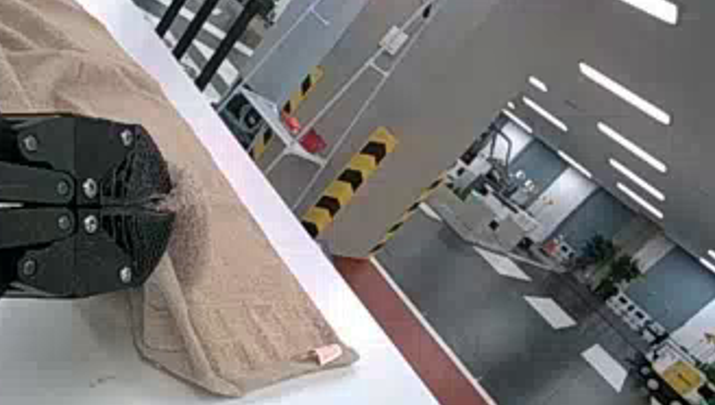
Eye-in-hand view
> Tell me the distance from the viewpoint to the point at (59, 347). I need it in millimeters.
around 233mm
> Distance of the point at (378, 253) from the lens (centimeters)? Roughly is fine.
around 354cm
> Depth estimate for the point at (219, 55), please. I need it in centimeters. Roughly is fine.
around 245cm
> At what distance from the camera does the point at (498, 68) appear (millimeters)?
around 2545mm
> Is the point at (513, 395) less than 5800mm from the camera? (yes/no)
yes
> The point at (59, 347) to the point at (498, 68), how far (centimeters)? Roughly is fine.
around 260cm
